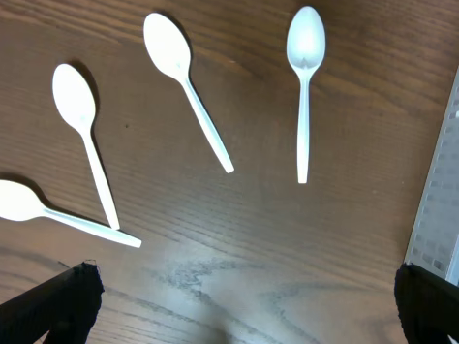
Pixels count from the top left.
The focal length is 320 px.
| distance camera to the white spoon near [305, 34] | 12 inches |
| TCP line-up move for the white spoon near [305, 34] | 2 inches right, 2 inches up |
